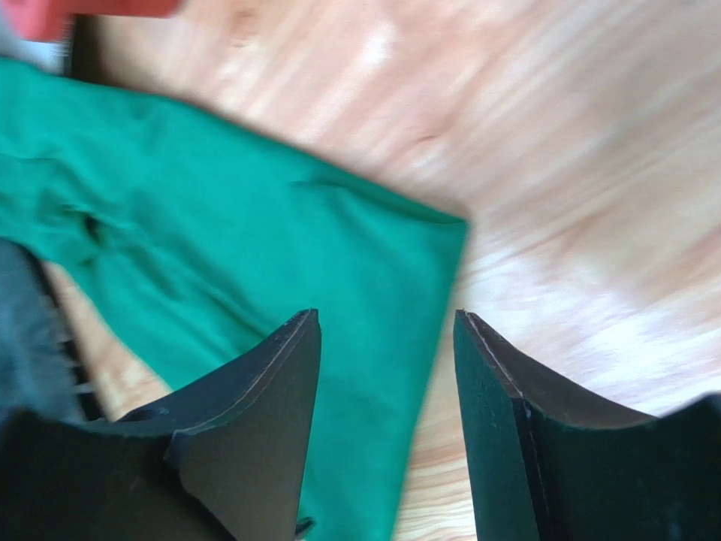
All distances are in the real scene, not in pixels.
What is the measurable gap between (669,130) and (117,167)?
1.034 feet

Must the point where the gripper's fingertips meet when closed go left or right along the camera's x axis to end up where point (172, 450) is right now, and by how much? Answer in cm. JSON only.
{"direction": "left", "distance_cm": 2.8}

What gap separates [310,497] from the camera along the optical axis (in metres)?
0.292

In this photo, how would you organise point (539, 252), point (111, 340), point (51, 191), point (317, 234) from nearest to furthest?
point (539, 252) → point (317, 234) → point (51, 191) → point (111, 340)

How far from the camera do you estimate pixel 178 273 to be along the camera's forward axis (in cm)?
33.1

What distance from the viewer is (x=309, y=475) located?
11.40 inches

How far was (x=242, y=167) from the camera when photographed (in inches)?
10.78

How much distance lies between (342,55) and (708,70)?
0.462ft

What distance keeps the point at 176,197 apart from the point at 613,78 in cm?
25.8

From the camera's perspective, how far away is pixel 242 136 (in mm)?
269

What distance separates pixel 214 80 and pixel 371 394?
0.193 m

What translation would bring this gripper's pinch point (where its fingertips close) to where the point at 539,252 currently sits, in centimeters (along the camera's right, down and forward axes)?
(6.0, -2.3, 3.1)

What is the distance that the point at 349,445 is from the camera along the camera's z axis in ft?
0.891

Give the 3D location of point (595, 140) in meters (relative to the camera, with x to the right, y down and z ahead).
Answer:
(0.079, -0.044, 0.158)

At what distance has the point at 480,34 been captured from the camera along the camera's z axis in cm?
17.3

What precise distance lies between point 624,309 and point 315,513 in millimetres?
220

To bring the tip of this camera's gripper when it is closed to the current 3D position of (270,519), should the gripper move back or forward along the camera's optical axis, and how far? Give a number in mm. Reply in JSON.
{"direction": "back", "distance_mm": 57}

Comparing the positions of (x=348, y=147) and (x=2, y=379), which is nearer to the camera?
(x=348, y=147)

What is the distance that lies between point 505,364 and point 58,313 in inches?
21.70

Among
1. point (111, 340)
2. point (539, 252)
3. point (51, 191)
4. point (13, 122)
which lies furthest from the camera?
point (111, 340)

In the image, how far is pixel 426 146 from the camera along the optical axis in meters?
0.200

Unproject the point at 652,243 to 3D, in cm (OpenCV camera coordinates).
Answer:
(9.7, -0.9, 15.4)

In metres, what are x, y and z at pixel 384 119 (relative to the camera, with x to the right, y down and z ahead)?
(0.011, -0.065, 0.209)

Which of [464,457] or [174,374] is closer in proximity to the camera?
[464,457]

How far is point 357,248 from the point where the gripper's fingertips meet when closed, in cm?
8.7

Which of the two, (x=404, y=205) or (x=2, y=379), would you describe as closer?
(x=404, y=205)

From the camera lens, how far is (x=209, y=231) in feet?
1.003
